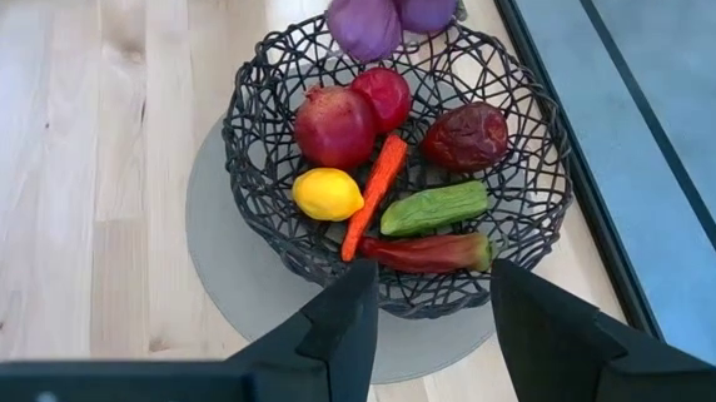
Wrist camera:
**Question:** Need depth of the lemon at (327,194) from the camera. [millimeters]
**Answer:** ~376 mm

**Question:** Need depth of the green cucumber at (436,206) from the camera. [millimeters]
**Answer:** ~403 mm

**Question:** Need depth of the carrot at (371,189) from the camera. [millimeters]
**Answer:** ~409 mm

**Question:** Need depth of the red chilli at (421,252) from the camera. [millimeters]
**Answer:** ~385 mm

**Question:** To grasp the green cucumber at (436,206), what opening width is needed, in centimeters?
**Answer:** ~4.0 cm

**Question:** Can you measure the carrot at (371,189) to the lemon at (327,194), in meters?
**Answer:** ~0.052 m

